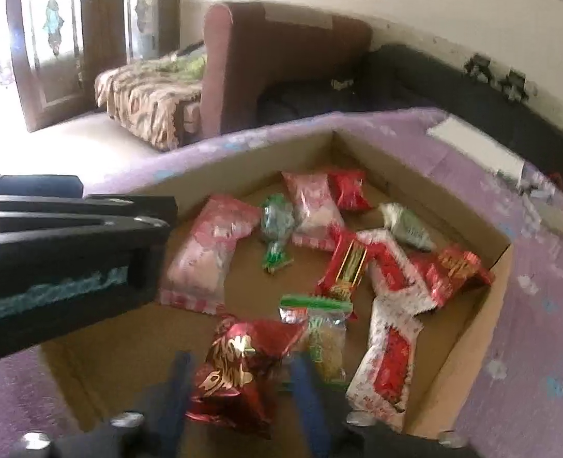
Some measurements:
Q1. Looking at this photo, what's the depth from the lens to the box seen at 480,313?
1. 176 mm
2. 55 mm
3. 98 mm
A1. 1

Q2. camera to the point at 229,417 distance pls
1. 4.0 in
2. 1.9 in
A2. 1

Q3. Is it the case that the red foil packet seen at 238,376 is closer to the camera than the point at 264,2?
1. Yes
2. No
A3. 1

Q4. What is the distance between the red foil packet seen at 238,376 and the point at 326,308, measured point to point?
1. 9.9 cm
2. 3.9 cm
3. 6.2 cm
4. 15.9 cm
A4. 3

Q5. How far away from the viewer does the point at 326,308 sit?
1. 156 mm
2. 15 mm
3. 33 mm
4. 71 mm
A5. 1

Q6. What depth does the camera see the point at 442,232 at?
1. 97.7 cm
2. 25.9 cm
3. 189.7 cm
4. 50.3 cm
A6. 2

